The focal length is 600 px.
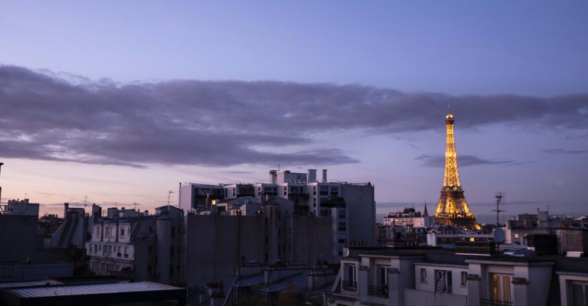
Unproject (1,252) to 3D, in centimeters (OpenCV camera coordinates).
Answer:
(-2742, 940, 5638)

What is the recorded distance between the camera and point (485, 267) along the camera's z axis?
1112 inches

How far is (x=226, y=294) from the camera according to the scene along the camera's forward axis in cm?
6462

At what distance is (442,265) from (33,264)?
106ft

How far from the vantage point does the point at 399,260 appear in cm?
3256

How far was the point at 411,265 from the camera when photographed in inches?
1292

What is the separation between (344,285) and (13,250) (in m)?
36.0

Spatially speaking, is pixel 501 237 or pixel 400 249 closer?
pixel 501 237

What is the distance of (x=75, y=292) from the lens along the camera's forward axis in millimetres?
31781

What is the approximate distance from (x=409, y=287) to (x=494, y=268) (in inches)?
238

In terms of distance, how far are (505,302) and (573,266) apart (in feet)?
10.9

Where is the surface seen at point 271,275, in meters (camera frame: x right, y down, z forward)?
(-1.92, 10.63, 52.25)

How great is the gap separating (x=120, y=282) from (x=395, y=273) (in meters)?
17.9

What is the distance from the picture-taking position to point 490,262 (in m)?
27.8

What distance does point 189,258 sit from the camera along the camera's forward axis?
257ft

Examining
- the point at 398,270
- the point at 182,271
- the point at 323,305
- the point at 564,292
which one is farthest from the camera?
the point at 182,271

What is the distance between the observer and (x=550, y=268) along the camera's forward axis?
26703mm

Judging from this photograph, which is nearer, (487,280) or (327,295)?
(487,280)

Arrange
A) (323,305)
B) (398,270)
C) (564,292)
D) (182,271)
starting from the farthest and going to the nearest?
(182,271), (323,305), (398,270), (564,292)

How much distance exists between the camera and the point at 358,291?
35.4 m

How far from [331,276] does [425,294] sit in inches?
672

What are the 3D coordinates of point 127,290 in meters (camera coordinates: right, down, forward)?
(-9.11, 7.53, 32.81)

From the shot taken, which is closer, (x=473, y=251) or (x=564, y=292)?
(x=564, y=292)
